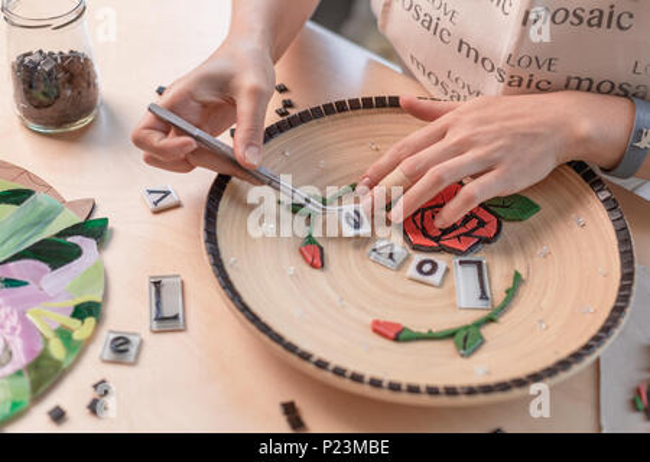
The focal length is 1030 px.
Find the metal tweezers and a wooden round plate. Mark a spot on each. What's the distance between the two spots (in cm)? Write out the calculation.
Metal tweezers: pixel (233, 160), depth ≈ 75.4 cm
Wooden round plate: pixel (371, 290), depth ≈ 72.3 cm
Difference across the image ≈ 13.6 cm
Depth difference = 75.4 - 72.3 = 3.1 cm
Straight-line distance = sqrt(difference across the image^2 + depth difference^2) = sqrt(13.6^2 + 3.1^2) = 13.9 cm
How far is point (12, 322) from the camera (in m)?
0.695
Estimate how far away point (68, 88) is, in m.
0.821
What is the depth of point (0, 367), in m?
0.673
